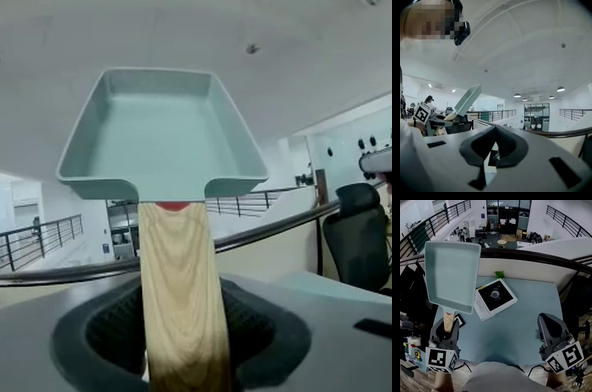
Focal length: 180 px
The image puts the surface at <62, 232> at a depth of 5.16 m.
The distance between the camera and the surface at <51, 74> comes out to 2.06 m.
From the viewpoint of this photo, the surface at <304, 139> is 4.93 m away.
The depth of the surface at <97, 66> is 2.32 m.
The depth of the surface at <299, 89> minus the depth of the surface at <250, 36> comes out to 0.67 m.
